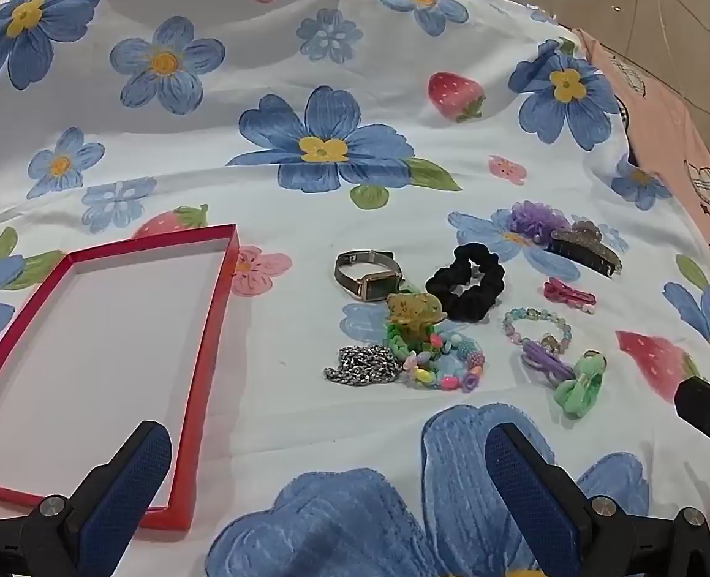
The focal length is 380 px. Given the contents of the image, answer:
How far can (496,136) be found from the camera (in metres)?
0.640

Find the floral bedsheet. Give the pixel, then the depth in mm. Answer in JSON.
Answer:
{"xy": [247, 67], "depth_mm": 524}

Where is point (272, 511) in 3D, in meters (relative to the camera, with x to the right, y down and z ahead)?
(-0.037, 0.102, 0.150)

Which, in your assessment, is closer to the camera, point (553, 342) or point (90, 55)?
point (553, 342)

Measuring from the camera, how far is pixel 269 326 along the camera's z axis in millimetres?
285

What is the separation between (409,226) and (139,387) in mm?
315

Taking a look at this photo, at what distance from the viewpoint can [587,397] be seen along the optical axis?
0.736 feet

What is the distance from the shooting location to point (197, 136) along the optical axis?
52.7cm

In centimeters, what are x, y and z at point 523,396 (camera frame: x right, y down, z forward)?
(11.8, 7.2, 23.5)

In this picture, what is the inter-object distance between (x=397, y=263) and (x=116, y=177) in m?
0.432

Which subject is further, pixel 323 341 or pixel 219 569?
pixel 323 341

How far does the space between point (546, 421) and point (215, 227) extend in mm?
339

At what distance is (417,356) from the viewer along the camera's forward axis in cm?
25.3

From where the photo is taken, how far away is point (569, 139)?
62.3 centimetres

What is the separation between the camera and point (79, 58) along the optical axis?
394mm

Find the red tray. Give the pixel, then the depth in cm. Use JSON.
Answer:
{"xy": [89, 367], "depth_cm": 24.0}

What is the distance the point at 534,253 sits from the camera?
37.5cm

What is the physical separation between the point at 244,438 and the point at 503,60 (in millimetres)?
772

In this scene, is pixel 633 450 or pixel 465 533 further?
pixel 633 450
